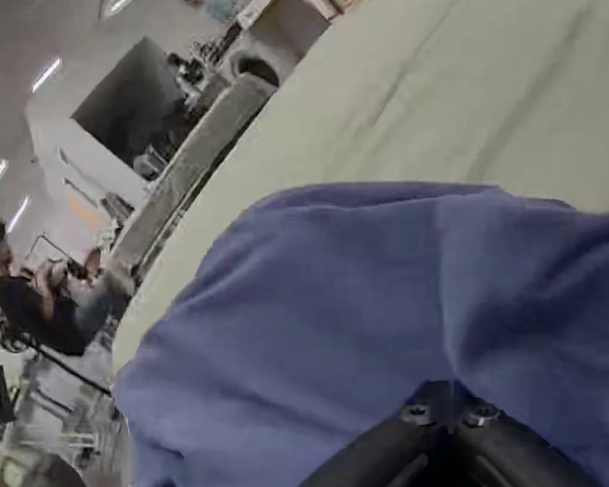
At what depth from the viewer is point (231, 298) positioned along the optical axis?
0.15m

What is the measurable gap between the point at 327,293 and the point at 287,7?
2918mm

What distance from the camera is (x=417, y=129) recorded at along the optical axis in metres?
0.27

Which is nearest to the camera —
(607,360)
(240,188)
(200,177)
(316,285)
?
(607,360)

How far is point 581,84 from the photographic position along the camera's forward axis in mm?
156

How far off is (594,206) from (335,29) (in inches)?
47.32

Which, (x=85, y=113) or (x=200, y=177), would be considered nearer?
(x=200, y=177)

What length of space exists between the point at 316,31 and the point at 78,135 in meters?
5.36

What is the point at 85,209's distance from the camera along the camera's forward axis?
23.290ft

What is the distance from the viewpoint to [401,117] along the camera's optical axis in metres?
0.30

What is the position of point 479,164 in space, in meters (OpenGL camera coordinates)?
(0.081, 0.037, -0.187)

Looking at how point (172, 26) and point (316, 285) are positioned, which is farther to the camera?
point (172, 26)

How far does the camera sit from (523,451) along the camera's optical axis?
0.224 ft

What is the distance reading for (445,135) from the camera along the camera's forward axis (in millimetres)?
232

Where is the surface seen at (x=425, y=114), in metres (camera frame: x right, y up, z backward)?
(0.078, 0.086, -0.270)

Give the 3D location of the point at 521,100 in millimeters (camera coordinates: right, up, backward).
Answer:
(107, 73, -189)

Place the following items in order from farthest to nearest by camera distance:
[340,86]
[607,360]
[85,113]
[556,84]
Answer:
1. [85,113]
2. [340,86]
3. [556,84]
4. [607,360]

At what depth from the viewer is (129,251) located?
1769mm

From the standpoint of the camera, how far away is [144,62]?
6.96 metres

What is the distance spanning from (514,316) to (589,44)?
0.17 metres

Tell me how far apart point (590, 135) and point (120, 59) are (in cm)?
792.8

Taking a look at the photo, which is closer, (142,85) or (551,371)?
(551,371)

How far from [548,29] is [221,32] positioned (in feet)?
26.59
